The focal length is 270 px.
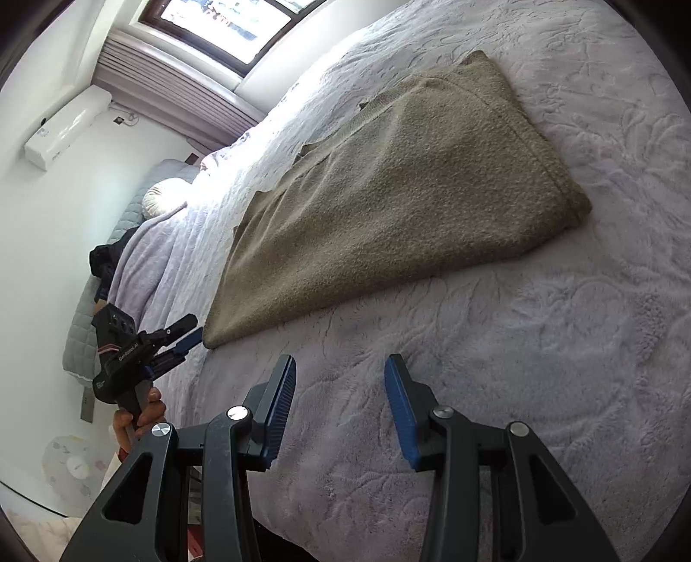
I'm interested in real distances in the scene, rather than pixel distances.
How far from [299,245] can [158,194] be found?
5.159 ft

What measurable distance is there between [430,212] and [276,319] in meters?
0.129

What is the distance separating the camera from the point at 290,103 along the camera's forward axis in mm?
824

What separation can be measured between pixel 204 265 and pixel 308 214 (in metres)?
0.483

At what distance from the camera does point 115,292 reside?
0.849 meters

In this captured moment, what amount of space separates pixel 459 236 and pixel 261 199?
345mm

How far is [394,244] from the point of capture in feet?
0.411

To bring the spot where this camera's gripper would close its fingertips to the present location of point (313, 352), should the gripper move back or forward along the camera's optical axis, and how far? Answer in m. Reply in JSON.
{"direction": "forward", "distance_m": 0.024}

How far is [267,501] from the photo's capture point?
0.408 feet

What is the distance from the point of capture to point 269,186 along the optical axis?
43.0 cm

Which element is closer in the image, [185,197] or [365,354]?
[365,354]

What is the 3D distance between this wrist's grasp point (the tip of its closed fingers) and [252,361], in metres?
0.100

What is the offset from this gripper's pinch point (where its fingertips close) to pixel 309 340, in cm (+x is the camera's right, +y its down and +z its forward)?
(-1.9, -0.9, 3.1)

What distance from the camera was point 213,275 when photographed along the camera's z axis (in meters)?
0.456

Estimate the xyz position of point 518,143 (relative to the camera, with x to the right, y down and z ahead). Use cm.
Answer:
(8.4, -7.0, 8.7)

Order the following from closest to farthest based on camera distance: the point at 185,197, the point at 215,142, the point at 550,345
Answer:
1. the point at 550,345
2. the point at 185,197
3. the point at 215,142

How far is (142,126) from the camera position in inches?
59.57

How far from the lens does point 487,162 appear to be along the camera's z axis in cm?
9.8

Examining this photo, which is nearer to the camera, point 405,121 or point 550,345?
point 550,345

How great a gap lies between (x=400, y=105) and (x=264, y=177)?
0.356m

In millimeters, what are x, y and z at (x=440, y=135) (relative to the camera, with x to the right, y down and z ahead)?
(65, -101, 137)

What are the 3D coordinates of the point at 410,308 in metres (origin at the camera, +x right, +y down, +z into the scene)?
(0.033, 0.006, 0.117)

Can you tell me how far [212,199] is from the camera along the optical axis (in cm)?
103.6

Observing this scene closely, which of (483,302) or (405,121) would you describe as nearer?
(483,302)

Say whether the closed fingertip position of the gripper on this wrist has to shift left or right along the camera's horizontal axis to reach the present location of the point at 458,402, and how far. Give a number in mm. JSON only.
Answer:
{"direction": "right", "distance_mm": 43}

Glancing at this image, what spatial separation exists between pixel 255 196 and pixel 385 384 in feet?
1.226

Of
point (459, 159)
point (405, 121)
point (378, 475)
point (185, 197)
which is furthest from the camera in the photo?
point (185, 197)
